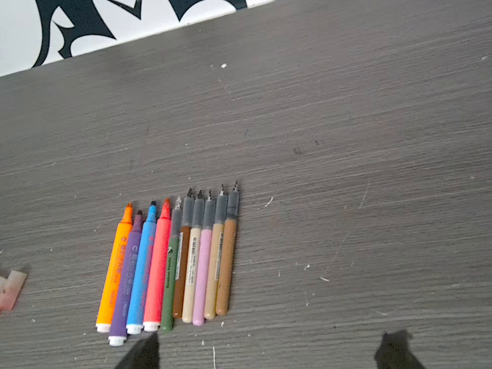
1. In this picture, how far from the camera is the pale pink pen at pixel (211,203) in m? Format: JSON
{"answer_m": 0.356}
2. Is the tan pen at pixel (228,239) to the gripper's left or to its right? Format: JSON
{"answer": "left"}
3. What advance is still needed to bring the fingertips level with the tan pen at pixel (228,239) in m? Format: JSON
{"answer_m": 0.200}
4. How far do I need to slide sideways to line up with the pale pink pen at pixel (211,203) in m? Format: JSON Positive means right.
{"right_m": -0.058}
